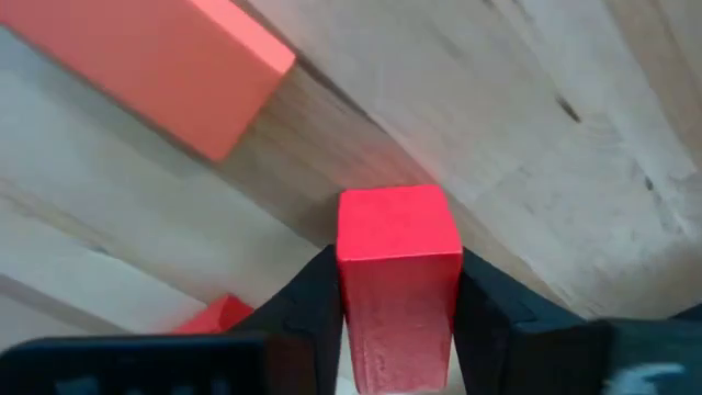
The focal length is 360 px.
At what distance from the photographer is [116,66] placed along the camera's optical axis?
7.4cm

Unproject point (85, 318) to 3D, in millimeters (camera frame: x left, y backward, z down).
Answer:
(113, -144, 50)

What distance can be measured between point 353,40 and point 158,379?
78 mm

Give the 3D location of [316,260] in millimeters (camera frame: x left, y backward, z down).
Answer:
(11, -93, 16)

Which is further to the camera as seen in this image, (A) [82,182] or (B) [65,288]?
(B) [65,288]

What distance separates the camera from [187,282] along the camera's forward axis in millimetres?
133

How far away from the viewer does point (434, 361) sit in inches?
4.12

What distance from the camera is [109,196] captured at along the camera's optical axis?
0.365ft

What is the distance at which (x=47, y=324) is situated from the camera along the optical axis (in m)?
0.15

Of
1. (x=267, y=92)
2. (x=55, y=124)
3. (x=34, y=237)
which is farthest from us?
(x=34, y=237)

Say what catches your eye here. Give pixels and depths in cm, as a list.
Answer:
- red block (397, 258): 8.3 cm

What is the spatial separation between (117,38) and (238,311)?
9.8cm

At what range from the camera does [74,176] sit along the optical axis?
107 mm

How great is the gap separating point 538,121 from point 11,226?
0.557 ft

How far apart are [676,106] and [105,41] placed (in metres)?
0.14

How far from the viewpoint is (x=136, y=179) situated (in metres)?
0.11

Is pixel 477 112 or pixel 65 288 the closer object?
pixel 477 112

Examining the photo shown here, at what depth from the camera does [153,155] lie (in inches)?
4.06
